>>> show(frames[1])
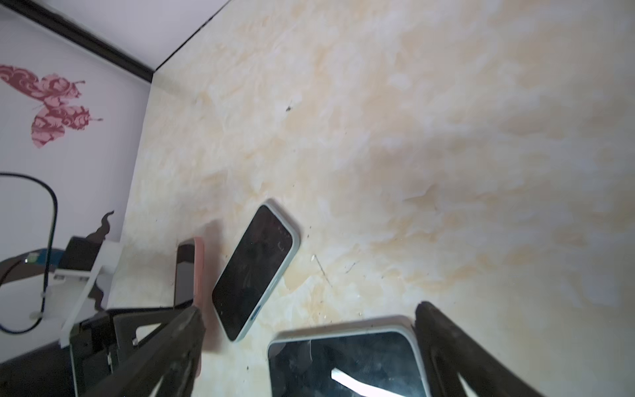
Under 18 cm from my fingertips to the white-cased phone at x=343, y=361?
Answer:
Yes.
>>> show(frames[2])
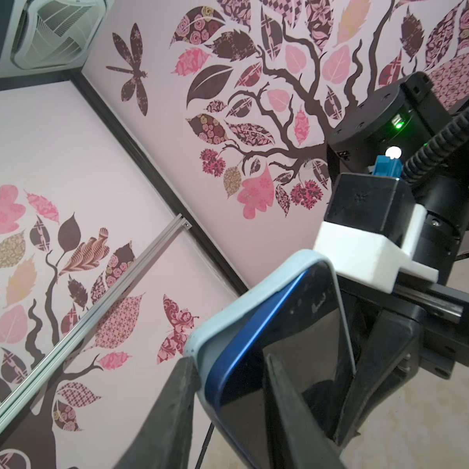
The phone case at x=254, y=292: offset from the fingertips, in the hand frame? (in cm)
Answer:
right 1.2, up 1.8, forward 2.0
